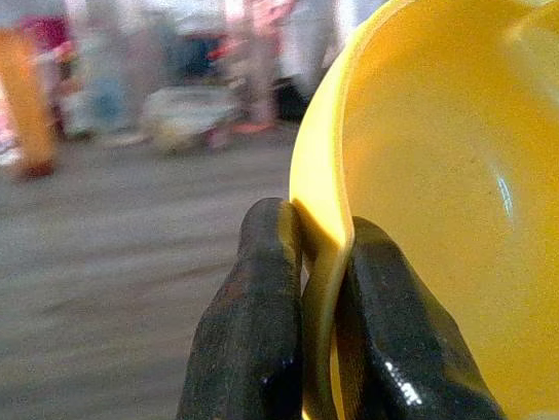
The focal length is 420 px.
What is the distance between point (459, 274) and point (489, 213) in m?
0.026

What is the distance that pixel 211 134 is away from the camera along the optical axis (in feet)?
1.741

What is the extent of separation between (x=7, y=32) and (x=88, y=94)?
15.0cm

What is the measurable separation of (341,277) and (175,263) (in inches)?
9.96

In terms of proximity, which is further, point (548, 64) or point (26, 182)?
point (26, 182)

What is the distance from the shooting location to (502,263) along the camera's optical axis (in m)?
0.152

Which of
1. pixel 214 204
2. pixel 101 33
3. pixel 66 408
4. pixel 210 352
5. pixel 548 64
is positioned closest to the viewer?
pixel 210 352

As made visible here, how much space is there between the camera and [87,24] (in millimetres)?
510

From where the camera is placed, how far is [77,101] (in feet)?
1.841

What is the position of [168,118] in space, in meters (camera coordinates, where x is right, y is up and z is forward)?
(-0.133, 0.109, 0.494)

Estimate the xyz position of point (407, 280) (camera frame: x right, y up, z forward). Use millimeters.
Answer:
(21, -11, 68)

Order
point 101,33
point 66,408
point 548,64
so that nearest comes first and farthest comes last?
point 548,64 → point 66,408 → point 101,33

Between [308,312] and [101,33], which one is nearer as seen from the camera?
[308,312]

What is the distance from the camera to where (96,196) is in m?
0.419

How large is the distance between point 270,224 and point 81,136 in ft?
1.930

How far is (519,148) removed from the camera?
15.3cm

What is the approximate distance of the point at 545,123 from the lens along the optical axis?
0.481 ft

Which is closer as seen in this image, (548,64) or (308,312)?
(308,312)

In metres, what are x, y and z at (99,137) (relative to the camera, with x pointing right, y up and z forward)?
(-0.248, 0.100, 0.570)

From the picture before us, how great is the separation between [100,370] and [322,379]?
0.187 meters

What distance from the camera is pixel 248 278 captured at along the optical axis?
0.067m

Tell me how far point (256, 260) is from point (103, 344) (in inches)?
8.03

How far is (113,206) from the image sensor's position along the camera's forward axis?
1.298 feet
